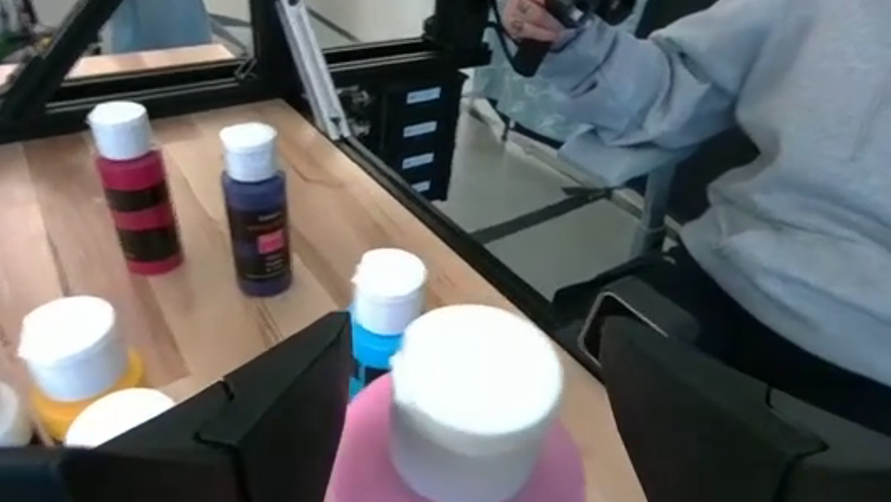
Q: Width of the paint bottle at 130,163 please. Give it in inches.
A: About 1.2 inches.
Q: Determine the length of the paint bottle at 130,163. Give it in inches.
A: About 4.0 inches.
